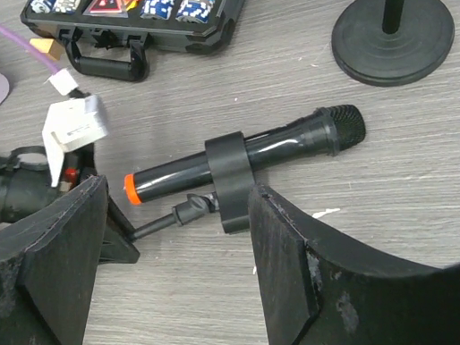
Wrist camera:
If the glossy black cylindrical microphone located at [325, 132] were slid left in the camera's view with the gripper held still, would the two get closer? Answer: yes
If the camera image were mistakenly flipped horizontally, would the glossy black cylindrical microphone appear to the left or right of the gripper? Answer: left
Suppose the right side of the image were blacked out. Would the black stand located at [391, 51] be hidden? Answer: yes
